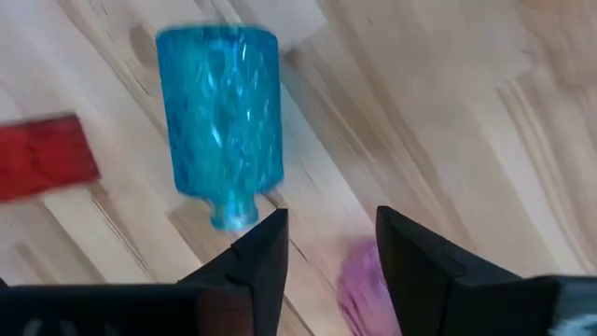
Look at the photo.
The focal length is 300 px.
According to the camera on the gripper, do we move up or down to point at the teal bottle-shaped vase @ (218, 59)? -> up
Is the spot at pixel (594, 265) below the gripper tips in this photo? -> yes
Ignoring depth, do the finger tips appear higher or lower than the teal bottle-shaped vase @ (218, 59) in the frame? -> lower
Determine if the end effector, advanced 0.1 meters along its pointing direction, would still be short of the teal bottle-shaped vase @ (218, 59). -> no
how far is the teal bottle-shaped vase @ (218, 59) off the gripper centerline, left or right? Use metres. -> left: 0.049
